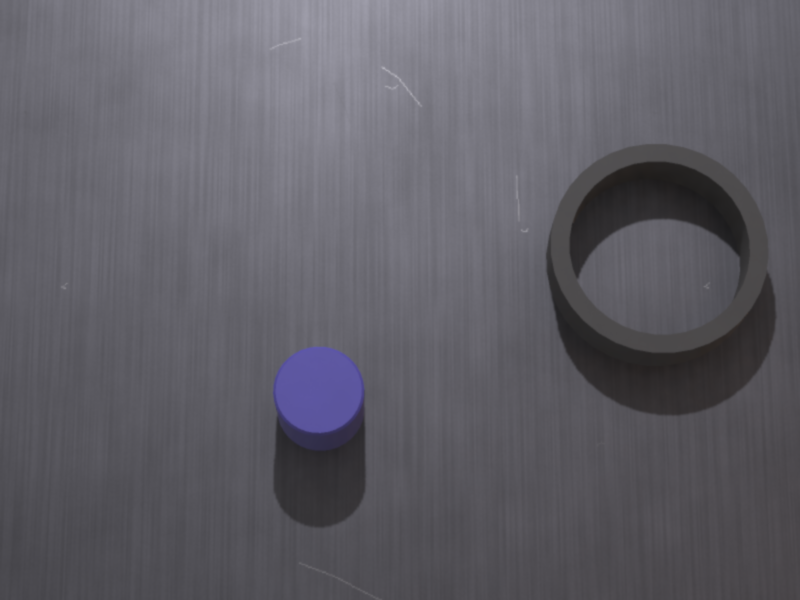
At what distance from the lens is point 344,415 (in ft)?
2.638

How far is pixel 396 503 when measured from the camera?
0.830 m

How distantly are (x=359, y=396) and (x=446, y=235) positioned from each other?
94 millimetres

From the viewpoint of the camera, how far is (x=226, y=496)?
830 millimetres

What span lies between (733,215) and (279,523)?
233 millimetres

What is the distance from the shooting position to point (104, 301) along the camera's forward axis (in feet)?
2.791

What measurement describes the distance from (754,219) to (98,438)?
29.1 cm

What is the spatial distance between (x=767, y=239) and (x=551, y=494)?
140 millimetres

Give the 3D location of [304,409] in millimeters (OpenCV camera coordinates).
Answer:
(-39, 44, 805)

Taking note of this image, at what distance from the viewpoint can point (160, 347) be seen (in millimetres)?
846

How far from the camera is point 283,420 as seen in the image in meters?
0.807

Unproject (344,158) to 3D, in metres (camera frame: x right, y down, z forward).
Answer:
(-0.024, -0.062, 0.869)

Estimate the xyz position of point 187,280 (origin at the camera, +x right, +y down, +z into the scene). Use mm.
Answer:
(-91, -8, 854)

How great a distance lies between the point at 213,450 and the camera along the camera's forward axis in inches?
32.86

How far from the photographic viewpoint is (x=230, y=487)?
83.1 cm

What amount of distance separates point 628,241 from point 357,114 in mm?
131

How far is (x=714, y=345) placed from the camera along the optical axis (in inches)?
33.05

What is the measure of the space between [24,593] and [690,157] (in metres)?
0.333
